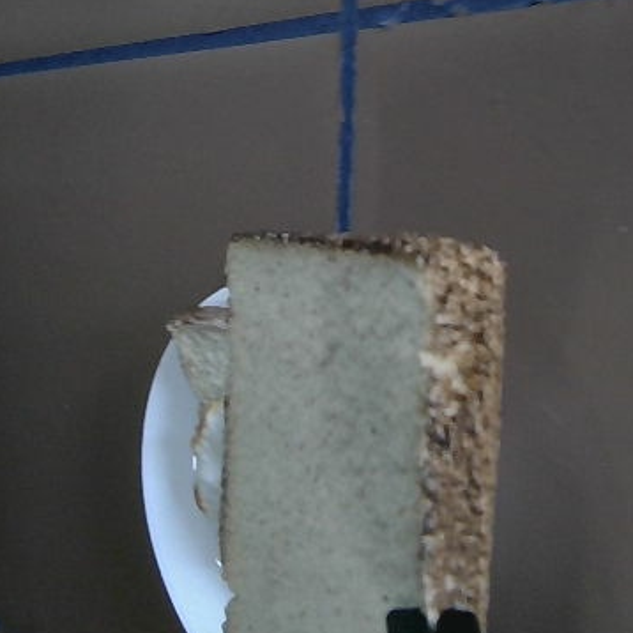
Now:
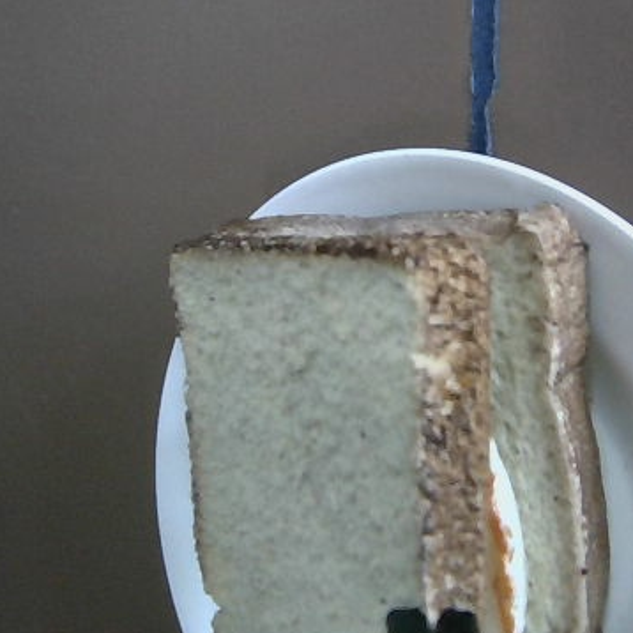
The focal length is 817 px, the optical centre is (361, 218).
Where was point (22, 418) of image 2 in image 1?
[49, 419]
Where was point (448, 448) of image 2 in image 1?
moved
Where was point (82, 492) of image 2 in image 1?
[92, 473]
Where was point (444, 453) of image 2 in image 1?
moved
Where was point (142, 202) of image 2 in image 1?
[134, 274]
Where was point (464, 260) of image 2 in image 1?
moved
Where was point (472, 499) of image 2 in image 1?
moved
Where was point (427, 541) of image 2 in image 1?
moved
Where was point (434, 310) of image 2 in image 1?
moved
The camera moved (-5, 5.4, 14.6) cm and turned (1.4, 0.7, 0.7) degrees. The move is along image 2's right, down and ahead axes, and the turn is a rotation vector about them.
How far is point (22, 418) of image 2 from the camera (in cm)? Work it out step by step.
Match in image 1: (49, 419)
Lens distortion: small
With the camera's turn undone = (49, 419) rotated by (-1.4, -0.7, -0.7) degrees = (38, 445)
Shift in y = 445 − 418 = 27 px
Pixels from centre = 445 − 218 = 227 px
Depth = (focal length × move down − pixels from centre × move ahead) ÷ shift = (817 × 5.4 − 227 × 14.6) ÷ 27 = (4411.8 − 3314.2) ÷ 27 = 1097.6 ÷ 27 = 40.7 cm
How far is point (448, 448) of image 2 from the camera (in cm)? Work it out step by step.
Match in image 1: it moved, so can't triangulate
Depth by eye ≈ 14.0 cm
